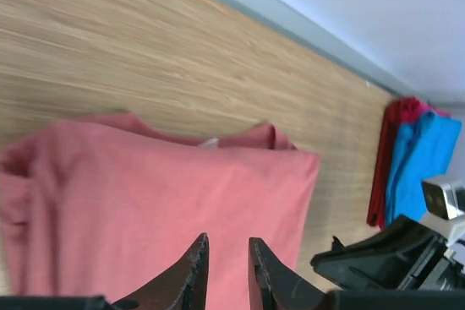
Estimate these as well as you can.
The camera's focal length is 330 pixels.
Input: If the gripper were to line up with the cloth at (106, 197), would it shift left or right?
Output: left
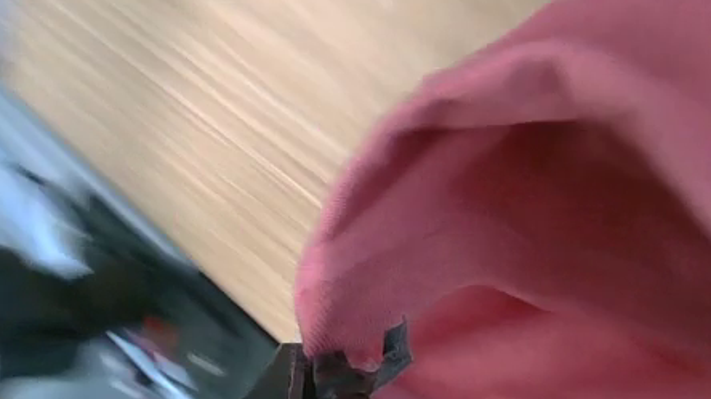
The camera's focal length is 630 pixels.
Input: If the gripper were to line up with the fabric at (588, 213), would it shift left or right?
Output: right
